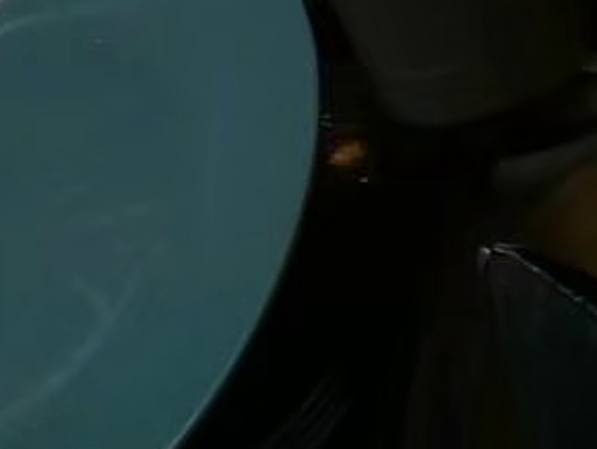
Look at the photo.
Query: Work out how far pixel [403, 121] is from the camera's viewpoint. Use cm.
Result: About 42.4 cm.
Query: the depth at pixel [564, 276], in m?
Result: About 0.100 m.
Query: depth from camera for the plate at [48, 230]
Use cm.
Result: About 21.2 cm.
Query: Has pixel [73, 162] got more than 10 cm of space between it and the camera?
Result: Yes.
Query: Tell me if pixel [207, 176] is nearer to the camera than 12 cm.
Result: No.
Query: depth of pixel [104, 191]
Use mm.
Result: About 209 mm.
